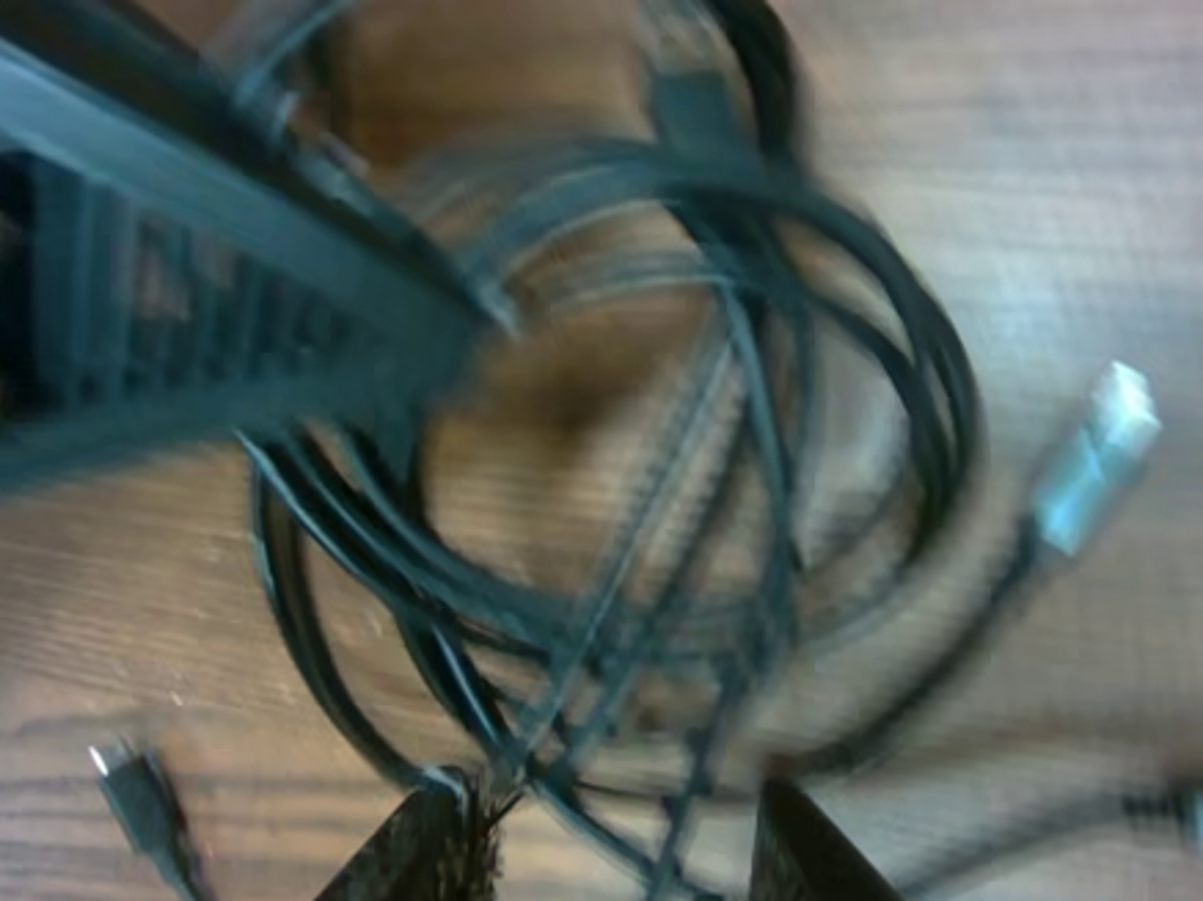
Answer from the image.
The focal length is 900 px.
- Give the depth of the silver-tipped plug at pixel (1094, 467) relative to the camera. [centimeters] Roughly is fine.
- roughly 17 centimeters
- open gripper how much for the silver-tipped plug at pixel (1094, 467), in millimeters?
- roughly 14 millimeters
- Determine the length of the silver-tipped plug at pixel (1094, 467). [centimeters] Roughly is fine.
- roughly 3 centimeters
